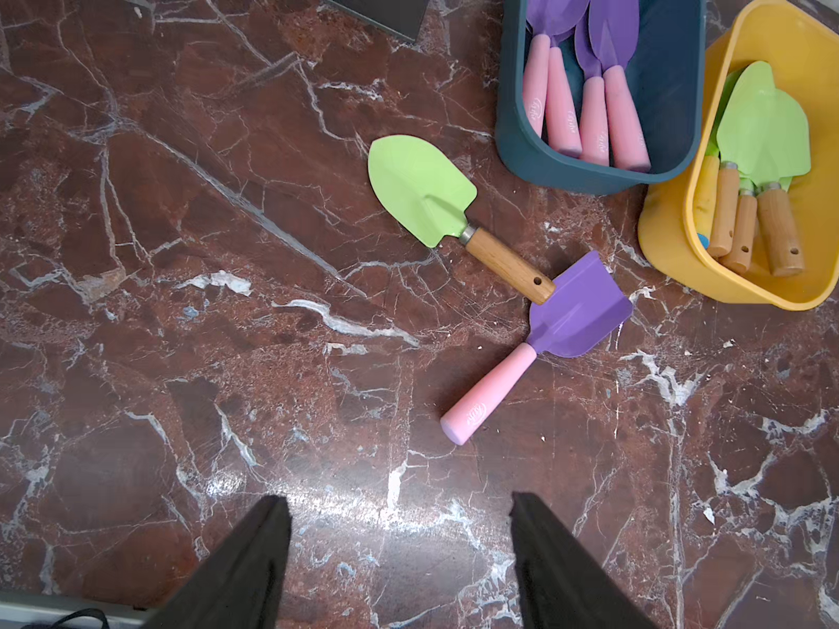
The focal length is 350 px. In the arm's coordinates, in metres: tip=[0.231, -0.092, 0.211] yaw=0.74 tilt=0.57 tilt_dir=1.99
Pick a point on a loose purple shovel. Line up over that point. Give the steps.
Loose purple shovel: at (574, 308)
Where the gripper would land: (350, 396)
Gap right in the picture ≈ 0.204 m
Gap up in the picture ≈ 0.070 m
Picture right, in the arm's axes = (cos(yaw), sin(yaw)) = (cos(0.74), sin(0.74)) = (0.738, 0.674)
Picture up, in the arm's axes = (-sin(yaw), cos(yaw)) = (-0.674, 0.738)
Move = gap right × picture right + gap up × picture up = 0.204 × (0.738, 0.674) + 0.070 × (-0.674, 0.738) = (0.103, 0.189) m
Goal = tip + move = (0.231, -0.092) + (0.103, 0.189) = (0.334, 0.097) m
Distance to move = √(0.103² + 0.189²) = 0.215 m
Lined up already (within 0.02 m)? 0.215 ≥ 0.02, so no
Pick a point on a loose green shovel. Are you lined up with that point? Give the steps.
Loose green shovel: at (433, 195)
Where the gripper would land: (350, 396)
Gap right in the picture ≈ 0.073 m
Gap up in the picture ≈ 0.163 m
Picture right, in the arm's axes = (cos(yaw), sin(yaw)) = (cos(0.74), sin(0.74)) = (0.738, 0.674)
Picture up, in the arm's axes = (-sin(yaw), cos(yaw)) = (-0.674, 0.738)
Move = gap right × picture right + gap up × picture up = 0.073 × (0.738, 0.674) + 0.163 × (-0.674, 0.738) = (-0.056, 0.169) m
Goal = tip + move = (0.231, -0.092) + (-0.056, 0.169) = (0.175, 0.077) m
Distance to move = √((-0.056)² + 0.169²) = 0.178 m
Lined up (within 0.02 m)? 0.178 ≥ 0.02, so no
